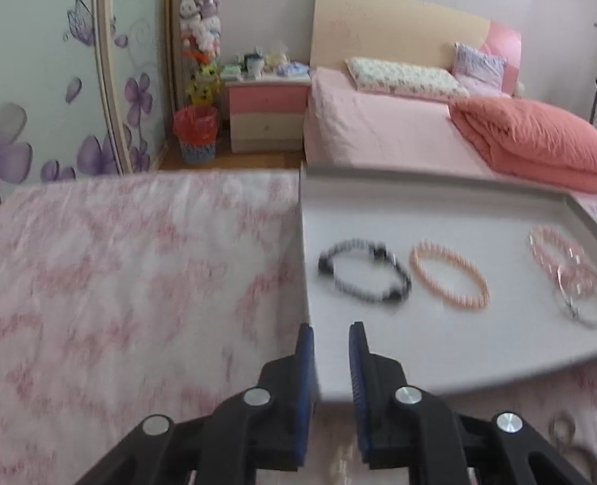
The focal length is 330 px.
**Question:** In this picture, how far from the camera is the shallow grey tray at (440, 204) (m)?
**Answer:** ~0.303m

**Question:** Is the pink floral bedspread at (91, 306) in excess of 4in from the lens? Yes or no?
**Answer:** yes

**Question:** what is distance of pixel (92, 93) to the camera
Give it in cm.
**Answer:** ~101.3cm

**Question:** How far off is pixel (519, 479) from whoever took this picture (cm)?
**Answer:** ~4.1cm

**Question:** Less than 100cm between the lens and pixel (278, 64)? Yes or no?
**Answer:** no

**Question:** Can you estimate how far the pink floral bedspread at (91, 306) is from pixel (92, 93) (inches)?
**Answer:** ~48.1in

